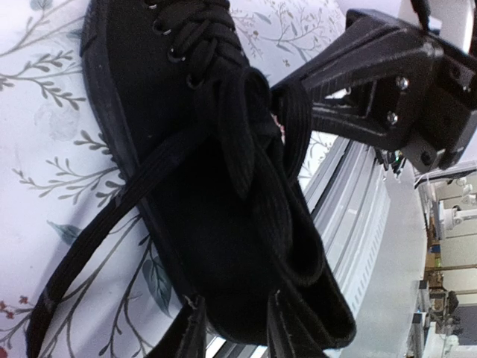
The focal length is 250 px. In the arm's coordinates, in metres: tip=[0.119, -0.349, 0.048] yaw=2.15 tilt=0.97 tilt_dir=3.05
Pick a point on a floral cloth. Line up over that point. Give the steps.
Floral cloth: pixel (60, 175)
Spot straight below the gripper: (237, 304)
Offset right in the image ≈ -0.066 m
Offset up in the image ≈ 0.050 m
Image right, in the arm's axes = (cos(yaw), sin(yaw)) = (cos(2.15), sin(2.15)) = (-0.547, 0.837)
Image up, in the arm's axes = (-sin(yaw), cos(yaw)) = (-0.837, -0.547)
Move = offset right · image right + offset up · image up = -0.066 · (-0.547, 0.837) + 0.050 · (-0.837, -0.547) = (-0.006, -0.083) m
Goal = tip + move = (0.119, -0.349) + (-0.006, -0.083) = (0.113, -0.432) m
Distance to move = √((-0.006)² + (-0.083)²) = 0.083 m
Already lined up (within 0.02 m)? 0.083 ≥ 0.02, so no
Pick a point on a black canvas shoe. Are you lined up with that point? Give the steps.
Black canvas shoe: pixel (181, 104)
Spot straight below the gripper: (237, 304)
Offset right in the image ≈ -0.026 m
Offset up in the image ≈ 0.080 m
Image right, in the arm's axes = (cos(yaw), sin(yaw)) = (cos(2.15), sin(2.15)) = (-0.547, 0.837)
Image up, in the arm's axes = (-sin(yaw), cos(yaw)) = (-0.837, -0.547)
Move = offset right · image right + offset up · image up = -0.026 · (-0.547, 0.837) + 0.080 · (-0.837, -0.547) = (-0.053, -0.066) m
Goal = tip + move = (0.119, -0.349) + (-0.053, -0.066) = (0.066, -0.415) m
Distance to move = √((-0.053)² + (-0.066)²) = 0.085 m
Lined up (within 0.02 m)? 0.085 ≥ 0.02, so no
